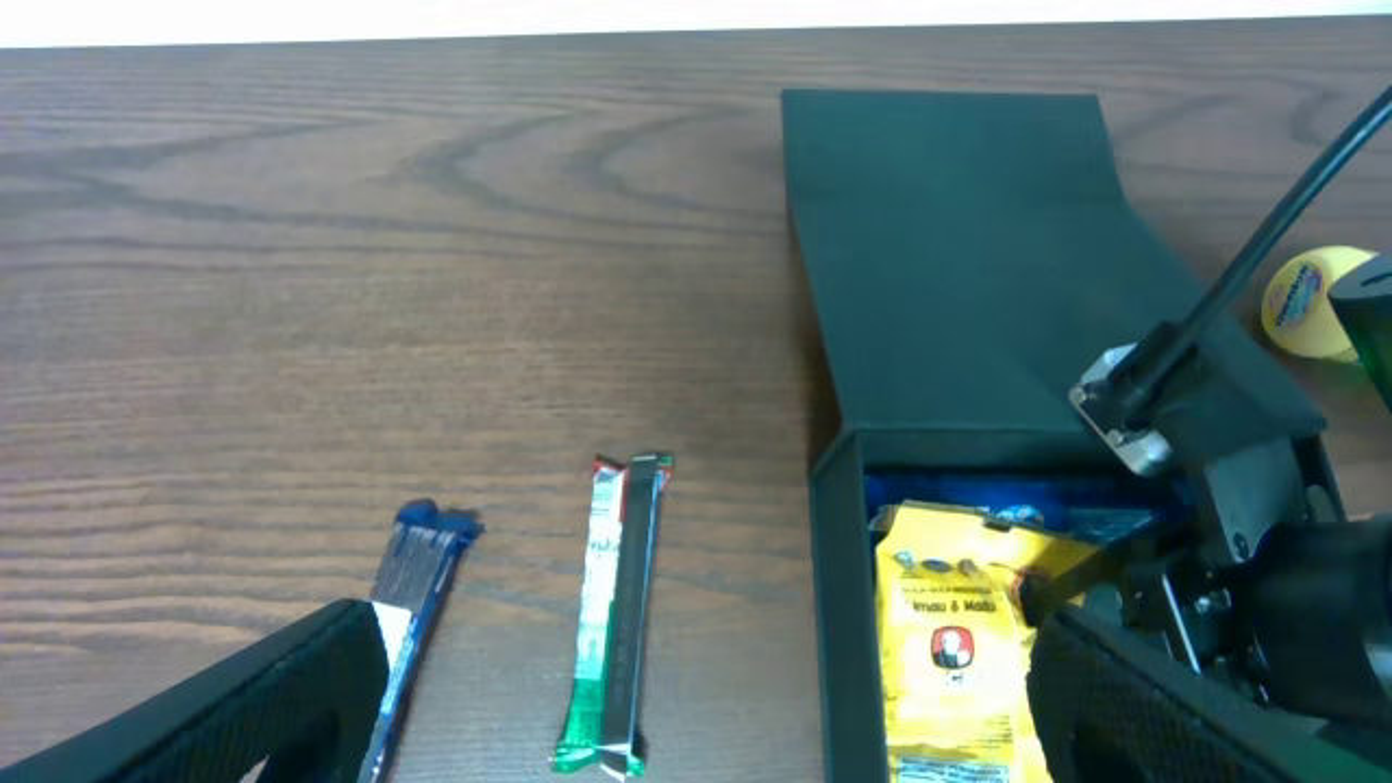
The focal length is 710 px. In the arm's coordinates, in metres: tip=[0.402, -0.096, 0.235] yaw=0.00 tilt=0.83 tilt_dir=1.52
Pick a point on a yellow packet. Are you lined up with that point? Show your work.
Yellow packet: pixel (953, 564)
Spot straight below the gripper: (668, 659)
Gap right in the image ~ 0.122 m
Gap up in the image ~ 0.039 m
Image right, in the arm's axes = (cos(yaw), sin(yaw)) = (cos(0.00), sin(0.00)) = (1.000, 0.000)
Image up, in the arm's axes = (-sin(yaw), cos(yaw)) = (0.000, 1.000)
Move = gap right * image right + gap up * image up = 0.122 * (1.000, 0.000) + 0.039 * (0.000, 1.000) = (0.122, 0.039) m
Target = tip + move = (0.402, -0.096) + (0.122, 0.039) = (0.524, -0.057) m
Distance to move = sqrt(0.122**2 + 0.039**2) = 0.128 m
Lined up (within 0.02 m)? 0.128 >= 0.02, so no
